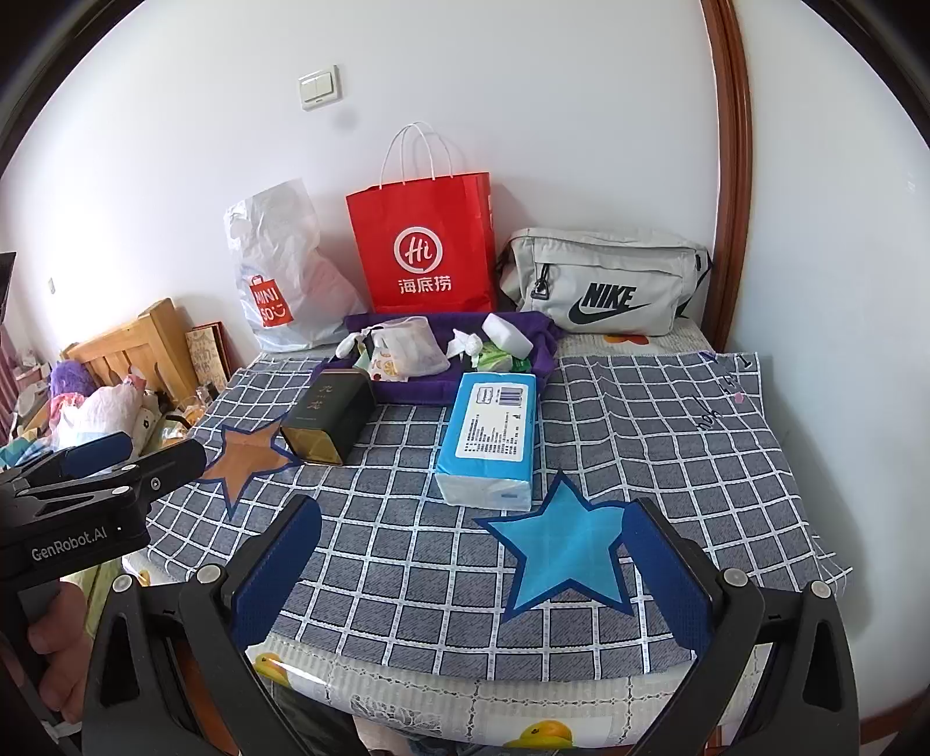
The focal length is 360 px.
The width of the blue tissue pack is 8.8 cm.
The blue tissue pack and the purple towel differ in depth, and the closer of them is the blue tissue pack.
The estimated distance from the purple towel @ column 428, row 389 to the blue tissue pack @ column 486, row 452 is 16.2 cm.
